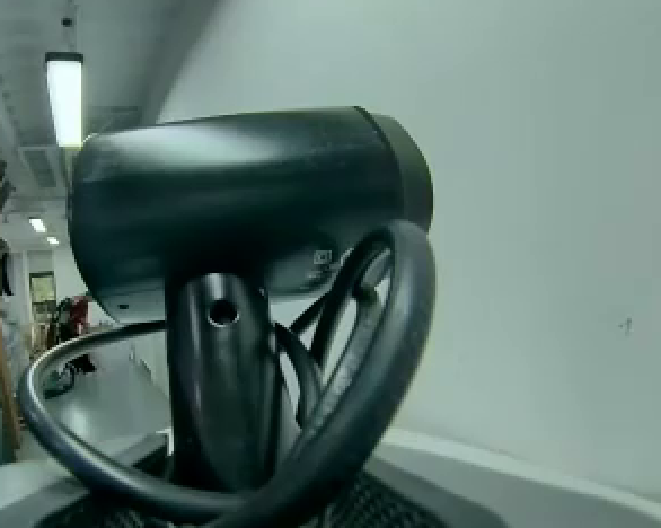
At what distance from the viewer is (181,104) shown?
5.479 feet

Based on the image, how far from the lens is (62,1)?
1.197m

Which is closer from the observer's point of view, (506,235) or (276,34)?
(506,235)

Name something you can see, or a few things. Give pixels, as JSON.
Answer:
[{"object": "coiled black cord", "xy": [305, 450]}]

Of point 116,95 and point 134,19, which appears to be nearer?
point 134,19

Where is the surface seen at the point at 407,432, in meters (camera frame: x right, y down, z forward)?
(0.156, 0.317, 0.632)

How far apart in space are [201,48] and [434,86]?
1.314 m

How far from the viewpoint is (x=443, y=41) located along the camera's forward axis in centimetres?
52.9

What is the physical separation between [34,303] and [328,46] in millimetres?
5291

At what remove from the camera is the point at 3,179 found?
2.532 metres

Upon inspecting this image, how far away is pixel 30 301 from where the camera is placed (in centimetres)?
367.4

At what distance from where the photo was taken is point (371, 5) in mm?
627

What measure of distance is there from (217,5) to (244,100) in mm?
576

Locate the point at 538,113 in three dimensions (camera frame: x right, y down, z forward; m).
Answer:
(0.295, -0.201, 0.441)

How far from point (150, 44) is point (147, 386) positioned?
11.575ft

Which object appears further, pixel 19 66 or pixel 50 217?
pixel 50 217

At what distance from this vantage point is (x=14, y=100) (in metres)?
1.821

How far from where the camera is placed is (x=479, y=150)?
517 millimetres
